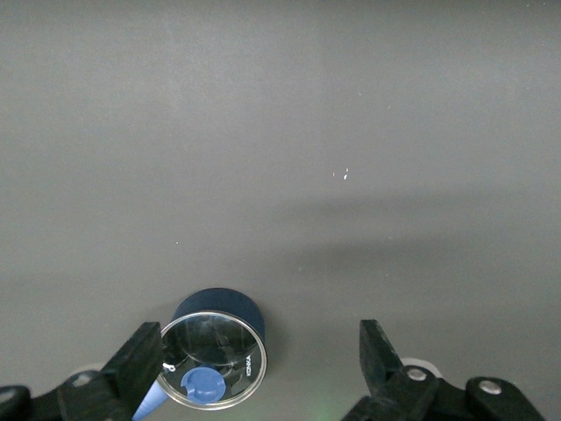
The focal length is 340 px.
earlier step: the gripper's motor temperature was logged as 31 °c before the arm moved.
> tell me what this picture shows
a small blue pot with a see-through lid sits on a plain grey surface, near the black fingers of a gripper.
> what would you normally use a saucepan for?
it's normally used for cooking or heating food on a stove.
> Camera-to-small blue saucepan @ (215, 342) range?
Its depth is about 53.1 centimetres.
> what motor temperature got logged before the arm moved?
the logged motor temperature was 31 °c.
> Roughly how far is the point at (339, 85) from the small blue saucepan @ (215, 342) in the actual scene?
Around 43.3 centimetres, point to point.
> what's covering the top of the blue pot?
a clear lid with a blue knob is on top of the pot.
